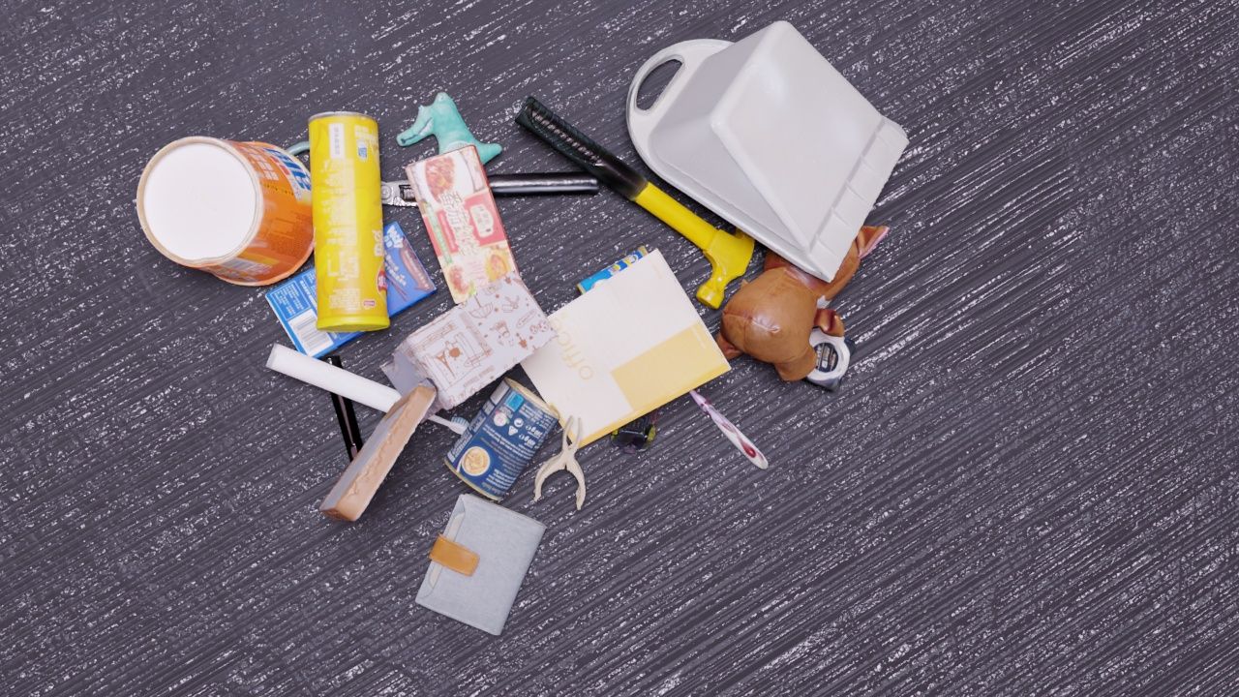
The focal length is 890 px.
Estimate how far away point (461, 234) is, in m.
0.92
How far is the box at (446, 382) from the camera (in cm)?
84.9
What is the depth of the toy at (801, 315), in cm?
96.0
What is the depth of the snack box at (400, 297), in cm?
94.2
